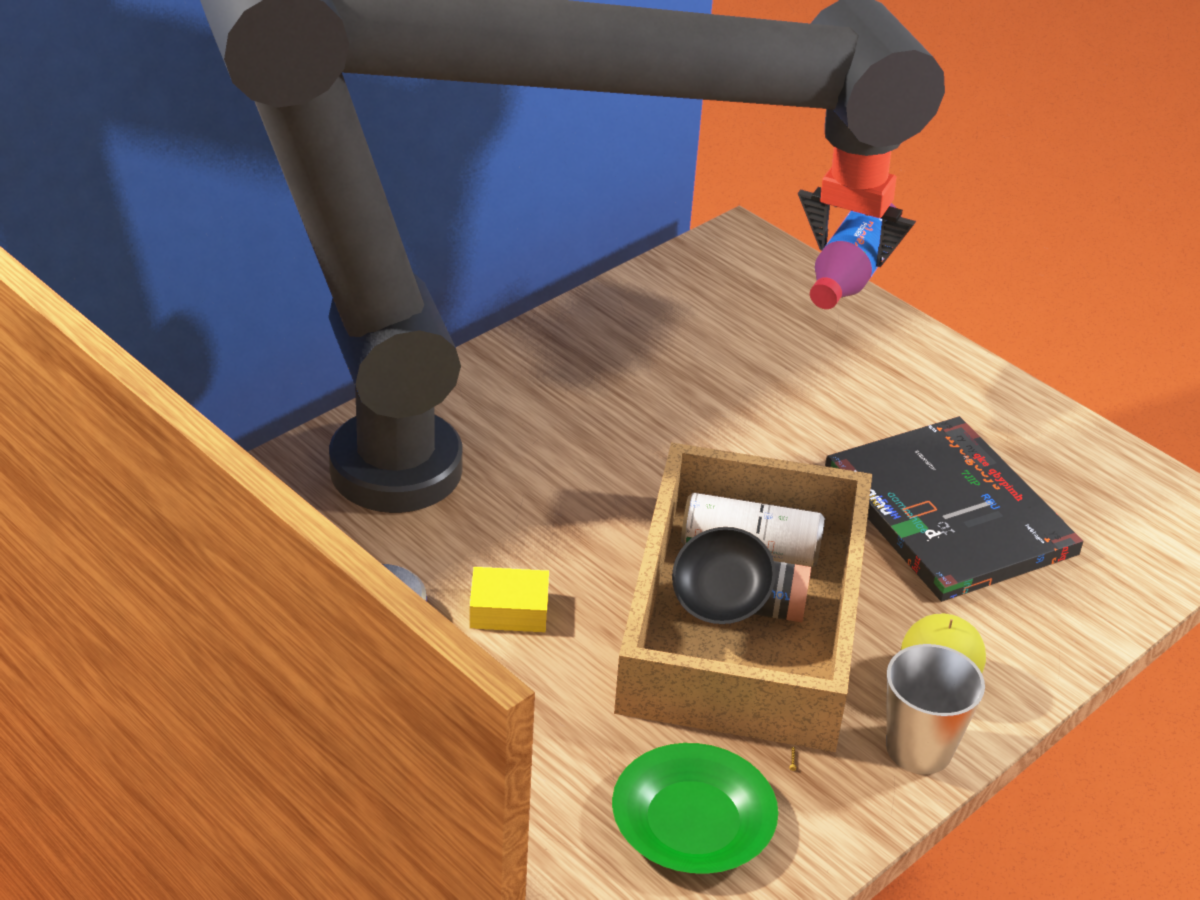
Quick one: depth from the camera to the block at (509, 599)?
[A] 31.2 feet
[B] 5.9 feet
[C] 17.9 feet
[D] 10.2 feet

B

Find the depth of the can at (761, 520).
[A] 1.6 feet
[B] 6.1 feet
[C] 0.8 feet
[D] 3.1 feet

B

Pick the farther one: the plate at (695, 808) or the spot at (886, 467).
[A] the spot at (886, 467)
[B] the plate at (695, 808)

A

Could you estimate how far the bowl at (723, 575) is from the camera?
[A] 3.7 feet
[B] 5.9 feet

B

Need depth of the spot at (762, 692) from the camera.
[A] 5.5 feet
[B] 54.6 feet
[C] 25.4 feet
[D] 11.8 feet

A

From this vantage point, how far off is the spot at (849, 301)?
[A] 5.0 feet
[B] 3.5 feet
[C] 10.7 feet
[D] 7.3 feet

D

